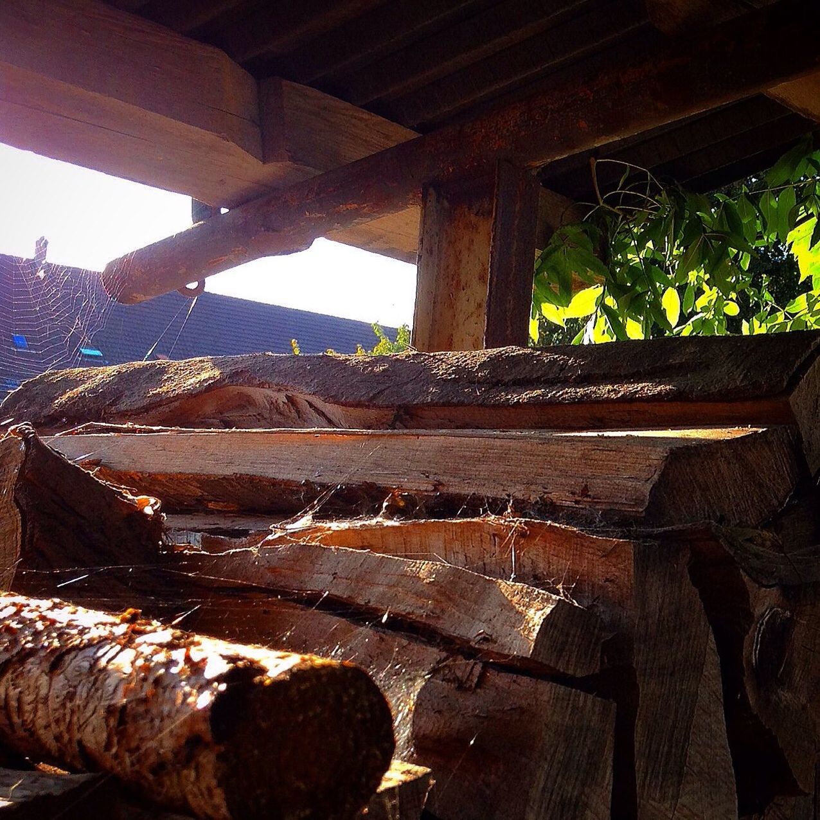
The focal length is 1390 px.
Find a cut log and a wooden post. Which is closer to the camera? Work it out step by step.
Cut log: pixel (456, 473), depth ~ 70.0 cm
Wooden post: pixel (475, 261), depth ~ 115.0 cm
Compare the depths: 70.0 < 115.0
Closer: cut log
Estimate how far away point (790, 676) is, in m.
0.656
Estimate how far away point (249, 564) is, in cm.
66.7
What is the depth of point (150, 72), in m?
1.069
